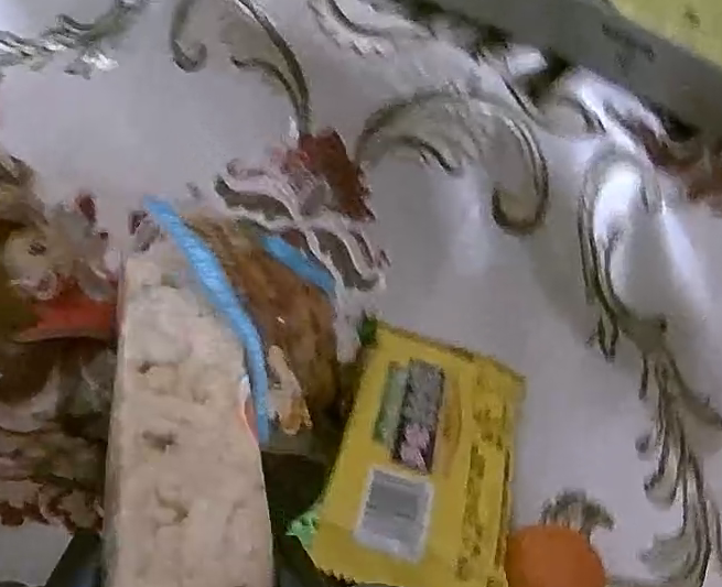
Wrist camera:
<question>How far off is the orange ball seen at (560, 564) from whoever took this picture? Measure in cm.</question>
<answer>The orange ball seen at (560, 564) sits about 20.4 cm away.</answer>
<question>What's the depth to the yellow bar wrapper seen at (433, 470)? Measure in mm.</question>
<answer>About 218 mm from the camera.</answer>
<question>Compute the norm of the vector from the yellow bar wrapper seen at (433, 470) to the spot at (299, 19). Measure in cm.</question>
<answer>It's about 16.4 cm.</answer>
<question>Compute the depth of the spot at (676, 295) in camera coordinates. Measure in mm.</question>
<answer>Estimated at 260 mm.</answer>
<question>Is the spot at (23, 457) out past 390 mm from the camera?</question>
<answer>no</answer>
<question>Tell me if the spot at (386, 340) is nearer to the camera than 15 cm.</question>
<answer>no</answer>
